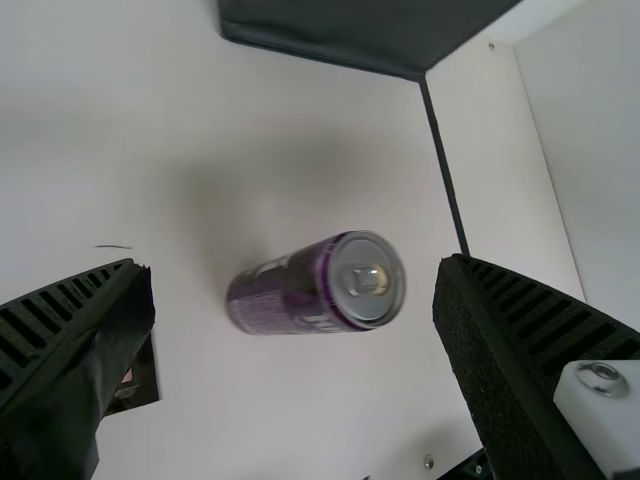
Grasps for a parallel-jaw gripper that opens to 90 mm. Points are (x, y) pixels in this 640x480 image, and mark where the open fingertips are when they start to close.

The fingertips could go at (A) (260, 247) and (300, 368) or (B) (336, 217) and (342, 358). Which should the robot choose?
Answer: B

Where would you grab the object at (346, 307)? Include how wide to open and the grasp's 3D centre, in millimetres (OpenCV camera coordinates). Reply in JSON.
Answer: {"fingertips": [[327, 223], [350, 347]], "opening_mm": 77, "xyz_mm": [11, 31, 241]}

